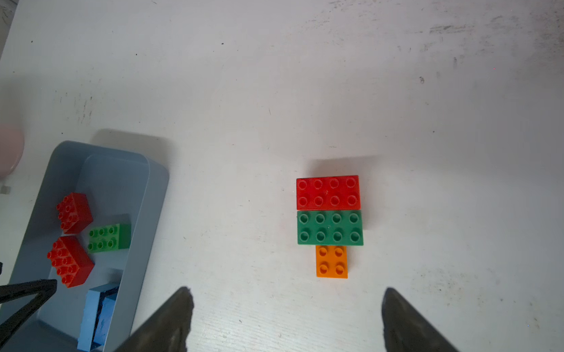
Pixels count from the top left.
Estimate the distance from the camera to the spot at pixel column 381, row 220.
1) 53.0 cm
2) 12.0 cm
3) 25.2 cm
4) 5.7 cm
3)
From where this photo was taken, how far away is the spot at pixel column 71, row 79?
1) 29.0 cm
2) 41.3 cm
2)
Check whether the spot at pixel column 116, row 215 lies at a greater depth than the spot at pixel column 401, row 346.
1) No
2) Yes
2)
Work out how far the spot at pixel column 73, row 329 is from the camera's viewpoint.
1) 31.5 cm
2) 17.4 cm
1)
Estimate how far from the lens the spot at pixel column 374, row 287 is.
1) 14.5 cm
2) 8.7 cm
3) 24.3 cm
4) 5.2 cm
3)
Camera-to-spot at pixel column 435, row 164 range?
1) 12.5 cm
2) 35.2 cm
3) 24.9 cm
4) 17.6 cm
3)
